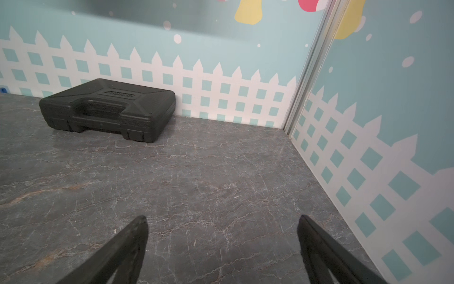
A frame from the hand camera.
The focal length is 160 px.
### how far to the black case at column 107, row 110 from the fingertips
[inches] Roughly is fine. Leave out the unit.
15

